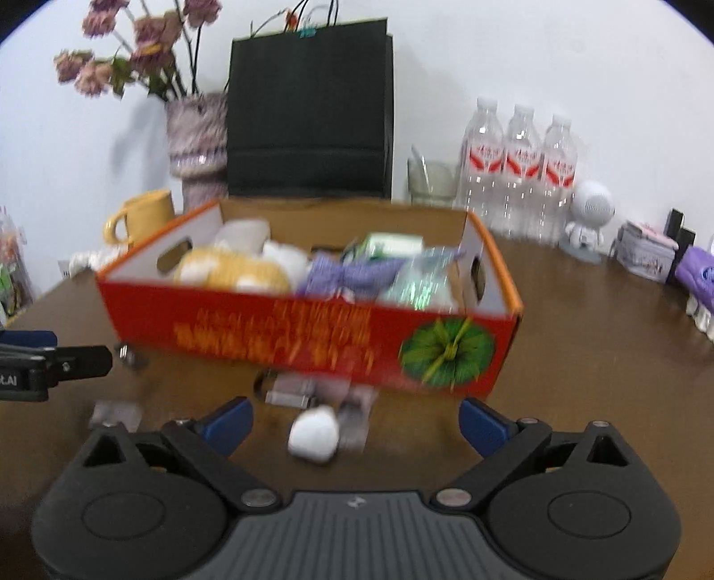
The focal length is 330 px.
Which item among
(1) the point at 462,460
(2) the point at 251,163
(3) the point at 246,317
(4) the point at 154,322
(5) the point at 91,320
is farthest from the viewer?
(2) the point at 251,163

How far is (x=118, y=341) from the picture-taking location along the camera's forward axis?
0.864 ft

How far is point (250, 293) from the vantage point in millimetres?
196

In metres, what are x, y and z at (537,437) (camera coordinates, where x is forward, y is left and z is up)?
(0.078, -0.049, -0.031)

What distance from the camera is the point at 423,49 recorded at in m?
0.397

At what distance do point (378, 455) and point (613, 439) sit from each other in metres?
0.139

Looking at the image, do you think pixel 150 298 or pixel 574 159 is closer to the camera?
pixel 150 298

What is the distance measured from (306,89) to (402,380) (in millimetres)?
421

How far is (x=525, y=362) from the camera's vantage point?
9.94 inches

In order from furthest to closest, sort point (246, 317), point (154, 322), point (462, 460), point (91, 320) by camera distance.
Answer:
point (91, 320), point (154, 322), point (246, 317), point (462, 460)

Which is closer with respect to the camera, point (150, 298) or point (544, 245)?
point (150, 298)

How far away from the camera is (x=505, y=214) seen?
1.612 ft

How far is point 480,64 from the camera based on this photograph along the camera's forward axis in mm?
389

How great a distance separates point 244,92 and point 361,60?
187 mm

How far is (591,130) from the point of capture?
1.293 feet

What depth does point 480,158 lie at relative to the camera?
436 millimetres

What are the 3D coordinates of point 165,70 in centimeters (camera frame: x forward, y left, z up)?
(35.0, 31.5, 41.1)

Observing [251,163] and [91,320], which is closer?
[91,320]

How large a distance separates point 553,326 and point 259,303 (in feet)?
0.911

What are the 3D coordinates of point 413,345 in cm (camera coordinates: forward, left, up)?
(20.0, -3.3, -1.4)

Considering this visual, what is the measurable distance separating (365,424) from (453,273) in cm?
23.4

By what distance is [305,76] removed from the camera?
0.374 metres

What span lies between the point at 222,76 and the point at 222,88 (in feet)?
0.085
